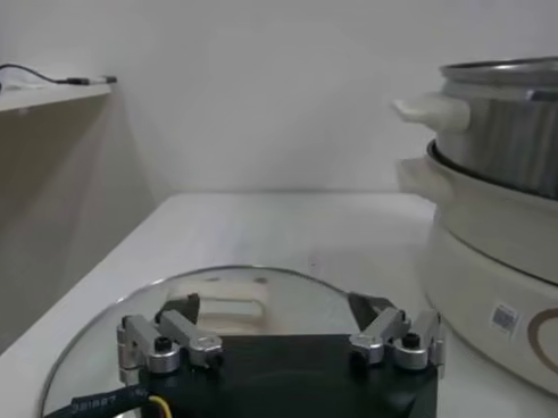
excess range of point column 96, row 140 relative to point column 83, row 326: 34 centimetres
deeper of point column 166, row 210 and point column 449, row 205: Point column 166, row 210
point column 330, row 97 z-depth: 63 centimetres
point column 423, row 293 z-depth: 40 centimetres
lens-to-point column 486, row 139 distance: 26 centimetres
estimated 3D distance, point column 96, row 140 to point column 449, row 205: 63 centimetres
